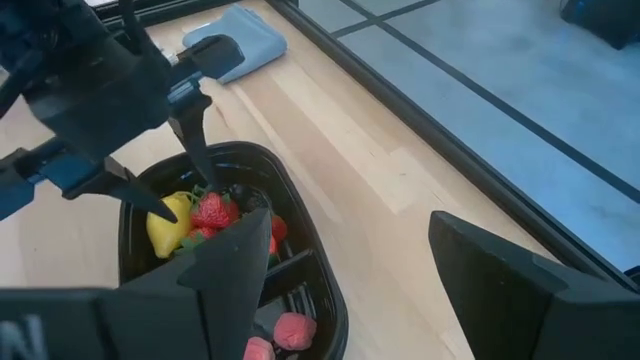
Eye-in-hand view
Any idea how wide the strawberry at (214, 211) is?
Roughly 30 mm.

In the real world, how long is the strawberry at (214, 211)?
Roughly 44 mm.

distance from camera to the blue cloth at (261, 41)?
Roughly 496 mm.

How far does the camera sit from the strawberry at (214, 211)?
Roughly 294 mm.

What's the distance to the black tray at (301, 290) from the camera position?
Roughly 287 mm.

